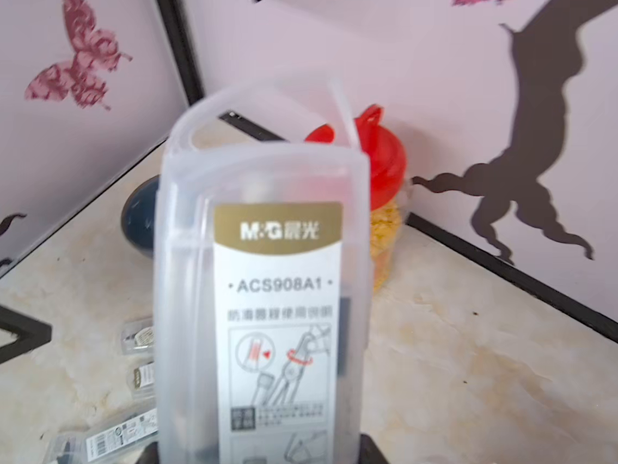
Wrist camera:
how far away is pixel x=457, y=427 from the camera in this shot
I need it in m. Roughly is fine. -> 0.43 meters
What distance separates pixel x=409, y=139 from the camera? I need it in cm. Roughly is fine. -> 56 centimeters
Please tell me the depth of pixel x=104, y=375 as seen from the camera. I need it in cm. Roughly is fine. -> 46 centimeters
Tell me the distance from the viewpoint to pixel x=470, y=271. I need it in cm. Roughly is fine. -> 54 centimeters
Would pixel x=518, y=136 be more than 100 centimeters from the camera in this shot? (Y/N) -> N
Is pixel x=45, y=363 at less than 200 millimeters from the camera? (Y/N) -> N
